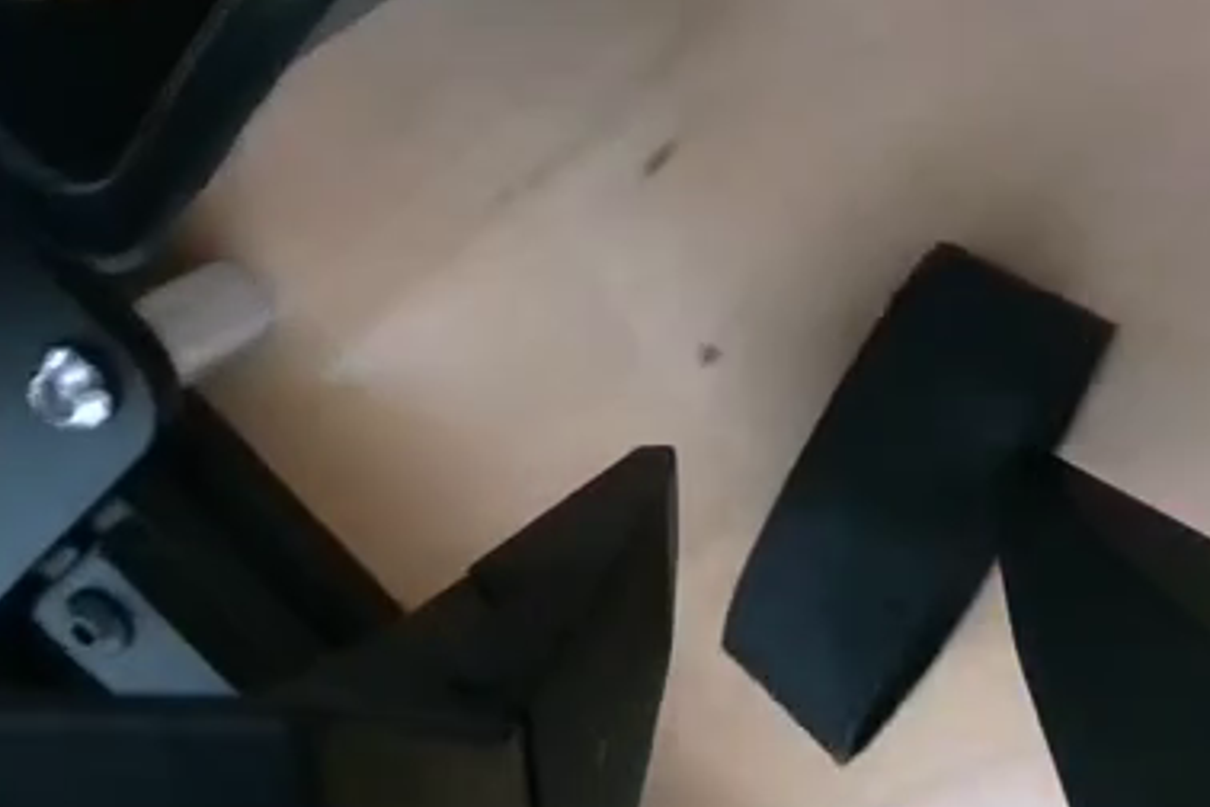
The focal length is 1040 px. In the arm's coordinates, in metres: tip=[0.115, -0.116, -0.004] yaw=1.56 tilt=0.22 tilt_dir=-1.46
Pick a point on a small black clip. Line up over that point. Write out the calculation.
Small black clip: at (907, 497)
Spot straight below the gripper: (844, 459)
Error right in the picture ≈ 0.007 m
Error up in the picture ≈ -0.004 m
Picture right, in the arm's axes = (cos(yaw), sin(yaw)) = (cos(1.56), sin(1.56)) = (0.011, 1.000)
Picture up, in the arm's axes = (-sin(yaw), cos(yaw)) = (-1.000, 0.011)
Move = error right × picture right + error up × picture up = 0.007 × (0.011, 1.000) + (-0.004) × (-1.000, 0.011) = (0.004, 0.007) m
Goal = tip + move = (0.115, -0.116) + (0.004, 0.007) = (0.119, -0.109) m
Distance to move = √(0.004² + 0.007²) = 0.008 m
Already lined up (within 0.02 m)? 0.008 < 0.02, so yes
